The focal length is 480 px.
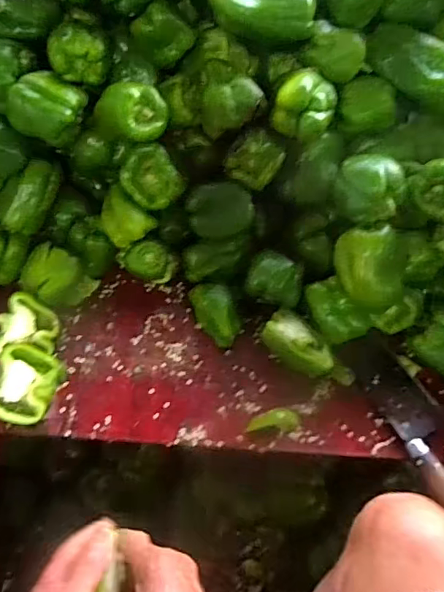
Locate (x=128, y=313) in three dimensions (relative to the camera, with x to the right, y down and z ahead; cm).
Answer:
(-12.3, 1.8, 62.9)

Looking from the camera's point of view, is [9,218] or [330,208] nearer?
[9,218]

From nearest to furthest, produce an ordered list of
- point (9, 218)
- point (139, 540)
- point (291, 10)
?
point (139, 540) < point (291, 10) < point (9, 218)

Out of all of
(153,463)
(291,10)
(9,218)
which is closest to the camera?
(291,10)

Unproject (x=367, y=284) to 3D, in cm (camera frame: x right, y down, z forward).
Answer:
(16.2, -1.8, 56.2)

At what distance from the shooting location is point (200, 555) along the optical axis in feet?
2.441

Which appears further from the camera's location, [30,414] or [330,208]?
[330,208]

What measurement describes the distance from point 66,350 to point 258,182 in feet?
1.019

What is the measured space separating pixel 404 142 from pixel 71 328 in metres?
0.502

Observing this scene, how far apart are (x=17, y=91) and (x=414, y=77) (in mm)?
467

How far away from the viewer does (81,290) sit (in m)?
0.628

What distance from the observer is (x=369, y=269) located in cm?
56.0

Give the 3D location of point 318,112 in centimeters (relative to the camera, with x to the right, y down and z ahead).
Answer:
(10.8, -21.1, 52.8)

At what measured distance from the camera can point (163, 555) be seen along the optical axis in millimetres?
448

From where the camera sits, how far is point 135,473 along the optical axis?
715 mm

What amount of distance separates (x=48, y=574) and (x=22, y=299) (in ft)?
0.910

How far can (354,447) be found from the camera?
600 mm

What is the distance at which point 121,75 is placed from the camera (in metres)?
0.567

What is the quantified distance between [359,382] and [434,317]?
0.118m

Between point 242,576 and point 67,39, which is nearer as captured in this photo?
point 67,39

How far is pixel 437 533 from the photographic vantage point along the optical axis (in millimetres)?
478

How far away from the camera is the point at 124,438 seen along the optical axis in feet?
1.846

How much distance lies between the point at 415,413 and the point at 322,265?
0.658 feet
